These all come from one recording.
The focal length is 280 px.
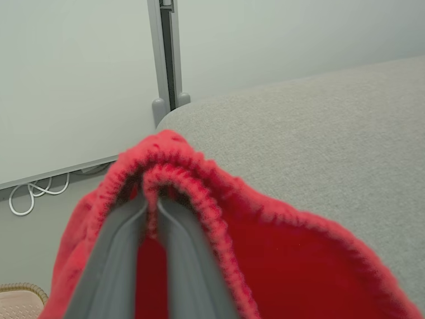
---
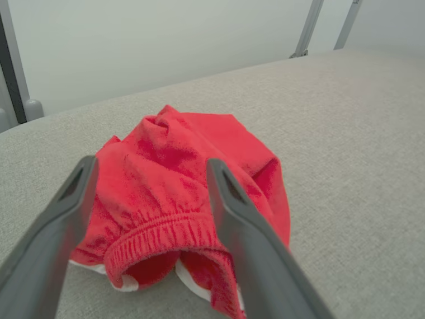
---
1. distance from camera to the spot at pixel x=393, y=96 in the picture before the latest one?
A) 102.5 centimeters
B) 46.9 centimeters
B
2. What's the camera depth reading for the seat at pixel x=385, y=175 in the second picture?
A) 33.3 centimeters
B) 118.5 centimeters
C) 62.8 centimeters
A
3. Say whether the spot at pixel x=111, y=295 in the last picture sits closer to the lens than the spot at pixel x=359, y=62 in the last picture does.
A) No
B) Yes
B
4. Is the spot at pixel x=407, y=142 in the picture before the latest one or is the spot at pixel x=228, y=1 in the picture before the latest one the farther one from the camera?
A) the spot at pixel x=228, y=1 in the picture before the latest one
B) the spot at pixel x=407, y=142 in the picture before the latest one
A
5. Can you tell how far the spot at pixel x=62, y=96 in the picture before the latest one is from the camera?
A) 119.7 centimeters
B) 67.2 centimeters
B
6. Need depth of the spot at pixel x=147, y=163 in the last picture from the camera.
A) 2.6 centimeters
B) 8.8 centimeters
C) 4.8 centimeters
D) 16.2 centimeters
D
